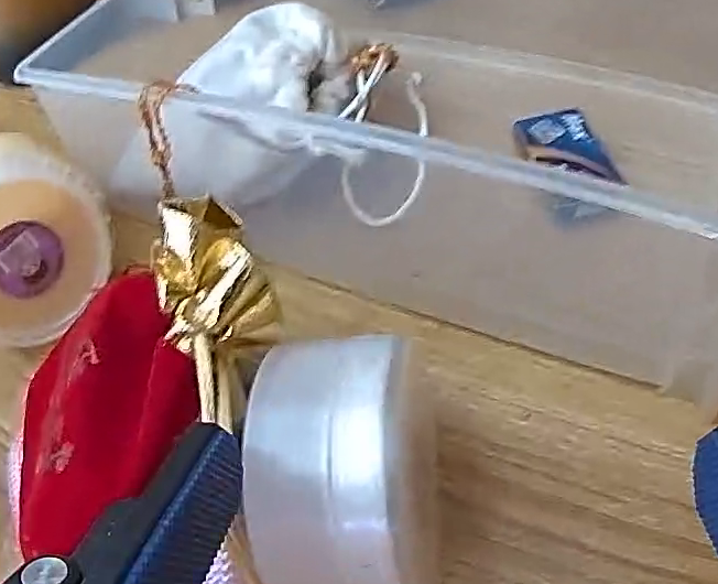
Please determine how far apart the small dark blue packet near (569, 150) and the red pouch near (101, 421) are. Give it in meters.
0.184 m
Please give distance of the white round tin near (344, 476) from the white drawstring pouch near (278, 67). Give it in meters.
0.158 m
how far away is pixel (315, 549) from the camera in this shot
Give it in meters.
0.123 m
Is the distance from the camera to the red pouch near (101, 421) smaller than the distance from the camera to the small dark blue packet near (569, 150)?
yes
I need to know if the white drawstring pouch near (278, 67) is closer than 0.6 m to the camera.
yes
Compute the depth of the white round tin near (344, 476) in camera coordinates. Give it in meters.
0.123 m
Would you say pixel (270, 153) is behind pixel (58, 460), depth-wise, from the camera's view?
yes
For this image, determine the depth of pixel (394, 144). Give it in meters.
0.158 m
